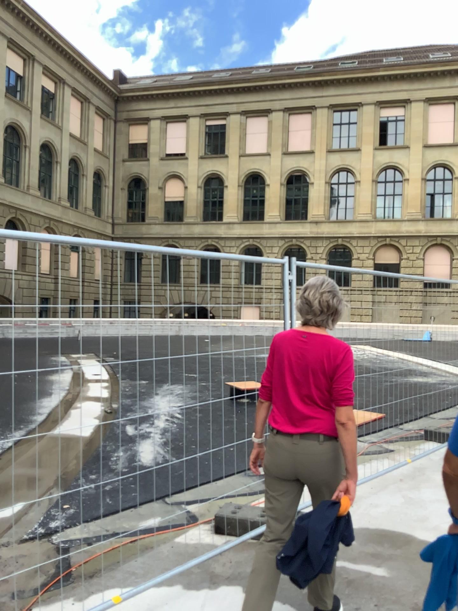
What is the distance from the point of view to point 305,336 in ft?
7.84

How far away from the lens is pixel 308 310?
2.38 m

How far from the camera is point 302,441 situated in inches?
91.4

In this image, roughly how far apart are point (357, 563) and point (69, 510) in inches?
83.5

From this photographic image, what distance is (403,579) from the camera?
3000 millimetres

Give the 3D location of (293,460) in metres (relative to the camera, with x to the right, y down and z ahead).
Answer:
(0.29, 0.72, 2.33)

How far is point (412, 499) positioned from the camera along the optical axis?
4188 mm

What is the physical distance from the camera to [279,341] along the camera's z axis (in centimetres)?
244

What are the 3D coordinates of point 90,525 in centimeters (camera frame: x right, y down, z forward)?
(-103, 164, 374)

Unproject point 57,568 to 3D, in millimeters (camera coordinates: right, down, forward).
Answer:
(-1063, 1626, 3104)

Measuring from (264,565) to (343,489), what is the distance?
1.66ft

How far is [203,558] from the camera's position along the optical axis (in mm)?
3221

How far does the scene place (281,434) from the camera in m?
2.38

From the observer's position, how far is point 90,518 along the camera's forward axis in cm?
386
